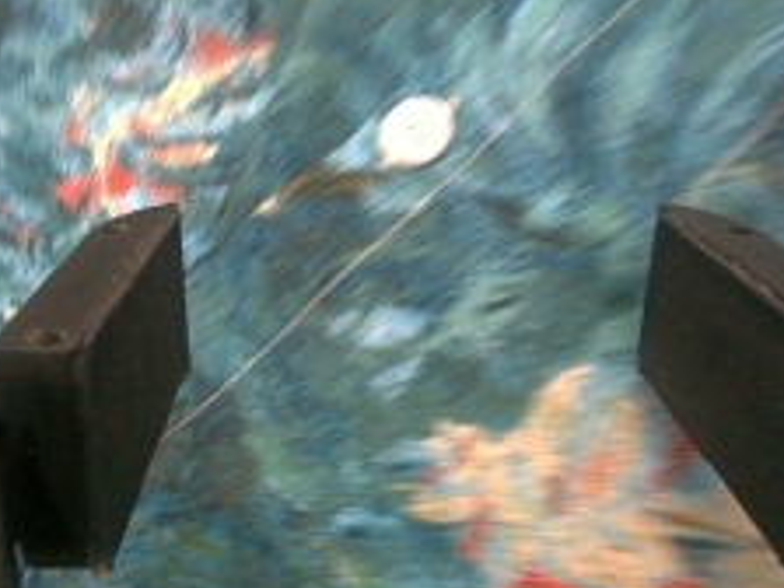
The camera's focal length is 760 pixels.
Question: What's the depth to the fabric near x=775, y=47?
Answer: The fabric near x=775, y=47 is at a depth of 0.12 metres.

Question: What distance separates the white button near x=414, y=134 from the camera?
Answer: The z-distance from the camera to the white button near x=414, y=134 is 0.14 metres.

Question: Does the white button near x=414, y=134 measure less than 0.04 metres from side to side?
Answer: Yes

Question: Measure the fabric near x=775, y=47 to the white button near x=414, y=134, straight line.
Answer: A string stretched from the fabric near x=775, y=47 to the white button near x=414, y=134 would measure 0.06 metres.

